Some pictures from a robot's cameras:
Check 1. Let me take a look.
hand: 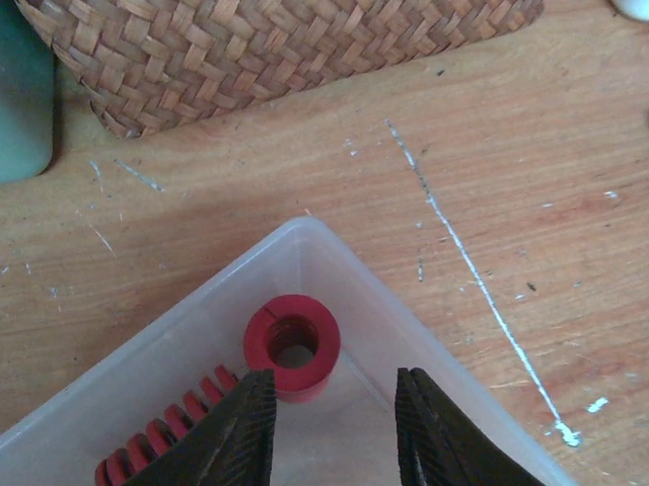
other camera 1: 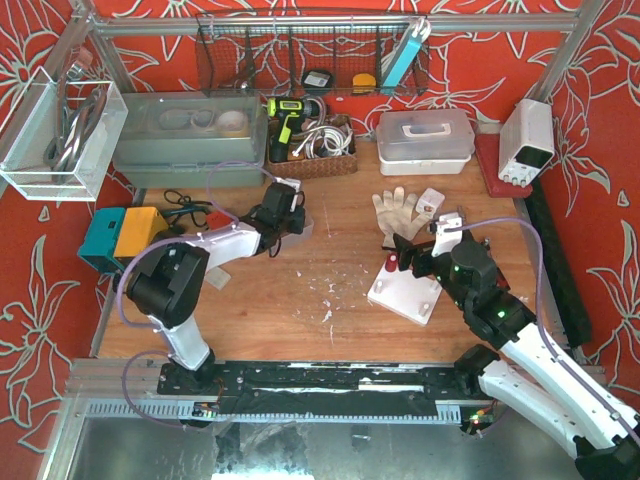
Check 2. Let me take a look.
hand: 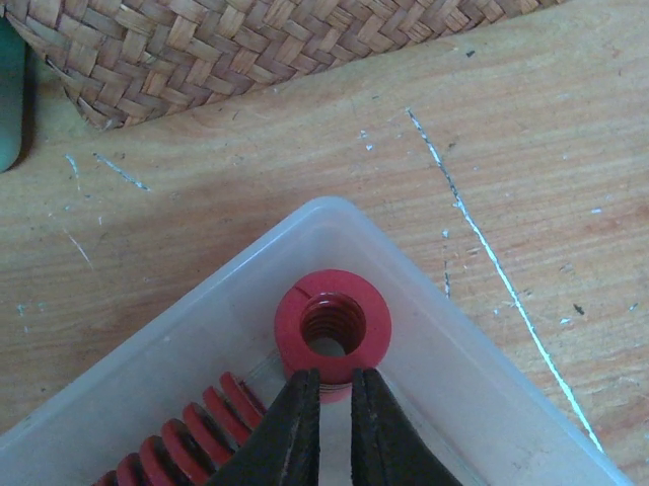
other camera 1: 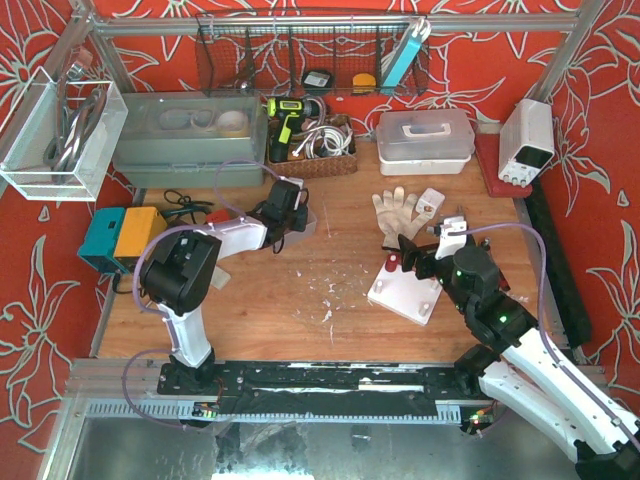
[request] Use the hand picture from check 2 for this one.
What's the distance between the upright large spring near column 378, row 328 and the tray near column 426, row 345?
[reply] roughly 53 millimetres
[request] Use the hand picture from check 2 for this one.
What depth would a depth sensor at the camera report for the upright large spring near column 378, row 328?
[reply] roughly 107 millimetres
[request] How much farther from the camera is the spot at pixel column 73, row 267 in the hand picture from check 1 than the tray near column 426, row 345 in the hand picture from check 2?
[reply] 33 millimetres
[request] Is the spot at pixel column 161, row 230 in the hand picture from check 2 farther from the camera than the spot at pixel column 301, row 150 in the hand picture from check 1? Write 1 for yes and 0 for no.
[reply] 0
